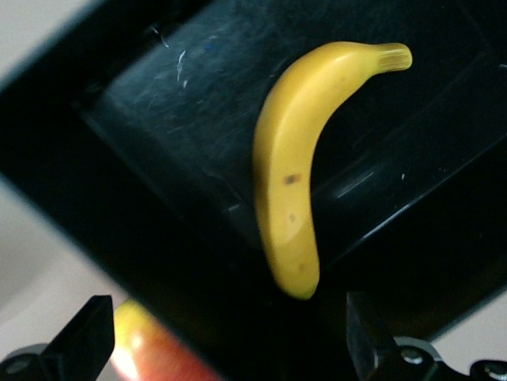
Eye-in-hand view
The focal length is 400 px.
Query: For a person standing opposite the camera and facing it, which side of the banana is the apple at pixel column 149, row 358 on from their point of view, left or right?
Result: right
Query: Putting the banana and the apple in a lunchbox without changing their sideways order in the image, on which side does the banana end up: left or right?
Result: right
